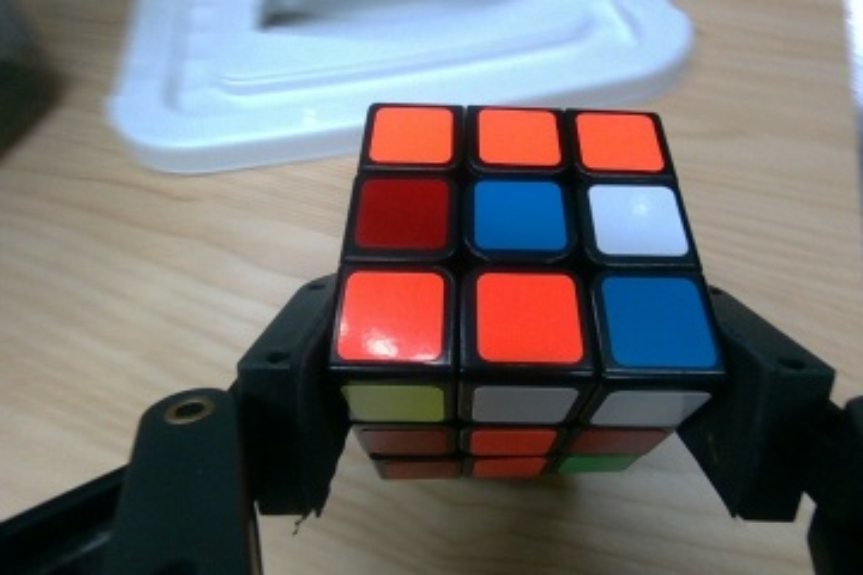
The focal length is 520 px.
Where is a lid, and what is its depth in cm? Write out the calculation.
Position in the image: (401, 61)
Endpoints: (116, 87), (667, 87)
Span in the image = 667 - 116 = 551 px
True span: about 22.4 cm
Depth = focal length * true span / span in the image = 520 * 22.4 / 551 = 21.1 cm
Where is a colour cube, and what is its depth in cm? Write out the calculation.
Position in the image: (523, 298)
Endpoints: (339, 291), (705, 291)
Span in the image = 705 - 339 = 366 px
True span: about 5.3 cm
Depth = focal length * true span / span in the image = 520 * 5.3 / 366 = 7.5 cm
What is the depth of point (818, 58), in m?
0.222
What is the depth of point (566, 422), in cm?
8.0
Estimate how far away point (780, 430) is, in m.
0.066
